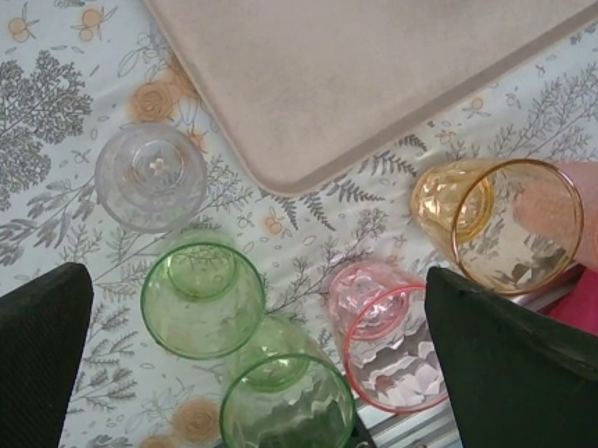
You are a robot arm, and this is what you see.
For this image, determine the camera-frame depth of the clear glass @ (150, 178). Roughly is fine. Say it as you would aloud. Three hundred sixty-five millimetres.
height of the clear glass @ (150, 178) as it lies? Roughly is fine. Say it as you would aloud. Thirty-five millimetres.
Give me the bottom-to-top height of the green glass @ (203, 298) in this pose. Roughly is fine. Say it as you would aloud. Seventy-nine millimetres.
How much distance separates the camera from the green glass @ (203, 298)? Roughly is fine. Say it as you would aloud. Three hundred ninety-seven millimetres.
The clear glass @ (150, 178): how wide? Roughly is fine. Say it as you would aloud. Seventy-three millimetres.
